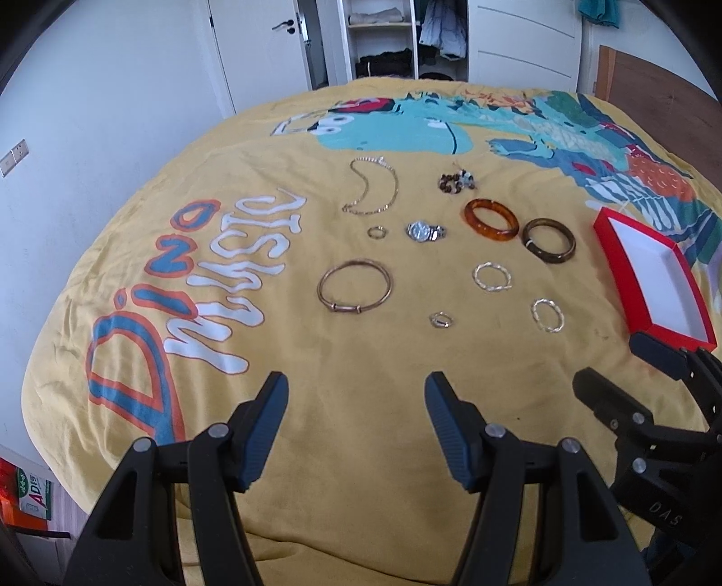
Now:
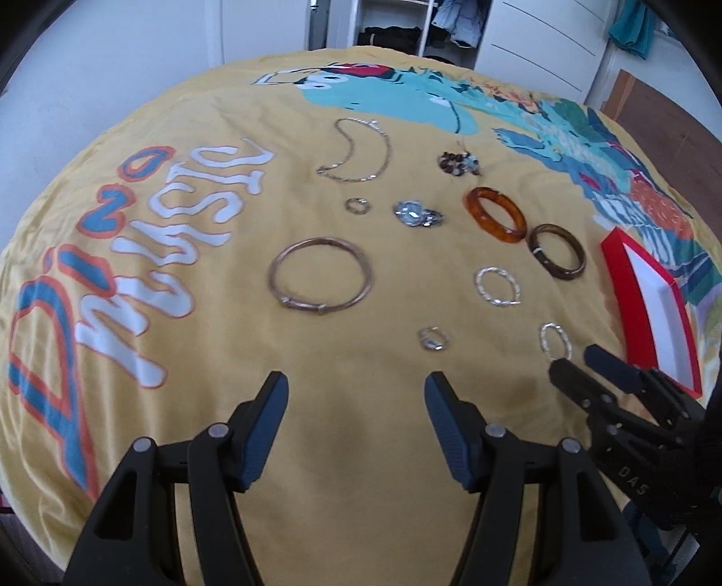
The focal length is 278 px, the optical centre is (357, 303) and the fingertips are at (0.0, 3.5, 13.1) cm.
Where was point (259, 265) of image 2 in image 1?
[310, 285]
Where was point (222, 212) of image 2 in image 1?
[274, 249]
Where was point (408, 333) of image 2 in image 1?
[422, 318]
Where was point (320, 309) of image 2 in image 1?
[357, 310]
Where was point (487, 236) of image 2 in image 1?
[482, 239]
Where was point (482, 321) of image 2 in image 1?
[480, 304]
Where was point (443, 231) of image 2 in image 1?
[446, 241]
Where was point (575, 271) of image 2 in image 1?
[565, 253]
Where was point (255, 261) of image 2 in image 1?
[306, 282]
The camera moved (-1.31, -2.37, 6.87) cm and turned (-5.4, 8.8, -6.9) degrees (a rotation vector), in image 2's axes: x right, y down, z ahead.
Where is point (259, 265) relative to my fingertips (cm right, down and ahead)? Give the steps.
In image 1: (310, 285)
Lens distortion: small
With the camera's turn undone = (310, 285) rotated by (5.4, -8.8, 6.9) degrees = (268, 249)
Shift in y = 249 - 265 = -16 px
Pixels from centre = 249 - 303 = -54 px
Depth = (focal length * move down - pixels from centre * move ahead) / shift = (278 * (-2.37) - (-54) * 6.87) / (-16) = (-658.86 - (-370.98)) / (-16) = -287.88 / (-16) = 18.0 cm
Right of the camera ~ -6.7 cm
Down from the camera ~ -2.6 cm
Offset = (right, down, depth) - fingertips = (-6.7, -2.6, 18.0) - (0.0, 3.5, 13.1) = (-6.7, -6.1, 4.9) cm
Between the fingers? no
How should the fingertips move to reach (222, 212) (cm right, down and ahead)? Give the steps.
In image 1: (274, 249)
Lens distortion: too large to triangulate
Depth ~ 20.9 cm
Right of the camera ~ -11.6 cm
Down from the camera ~ -7.9 cm
Offset = (right, down, depth) - fingertips = (-11.6, -7.9, 20.9) - (0.0, 3.5, 13.1) = (-11.6, -11.4, 7.8) cm
Between the fingers? no
